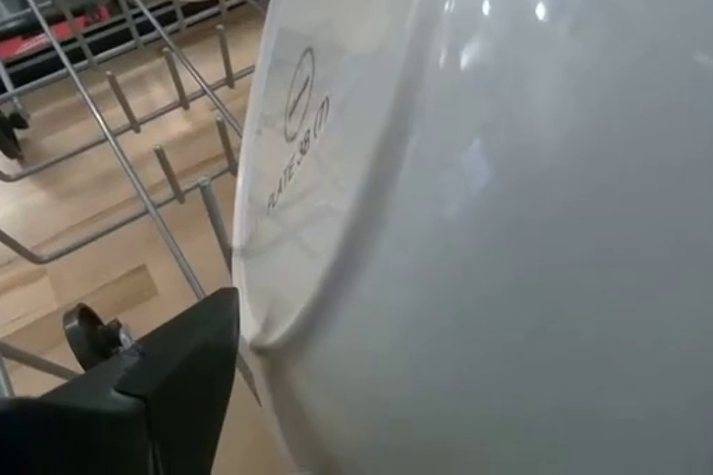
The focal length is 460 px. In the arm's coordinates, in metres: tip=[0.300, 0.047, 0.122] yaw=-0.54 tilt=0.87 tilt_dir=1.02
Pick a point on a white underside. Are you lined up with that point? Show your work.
White underside: at (524, 223)
Spot straight below the gripper: (323, 399)
Offset right in the picture ≈ 0.018 m
Offset up in the picture ≈ -0.009 m (measured in the arm's xy plane; from this camera angle, the point appears above the landing spot)
Picture right, in the arm's axes = (cos(yaw), sin(yaw)) = (cos(-0.54), sin(-0.54)) = (0.858, -0.514)
Picture up, in the arm's axes = (-sin(yaw), cos(yaw)) = (0.514, 0.858)
Move = offset right × picture right + offset up × picture up = 0.018 × (0.858, -0.514) + (-0.009) × (0.514, 0.858) = (0.011, -0.017) m
Goal = tip + move = (0.300, 0.047) + (0.011, -0.017) = (0.311, 0.030) m
Length of the move = √(0.011² + (-0.017)²) = 0.02025 m
Lined up (within 0.02 m)? 0.02025 ≥ 0.02, so no
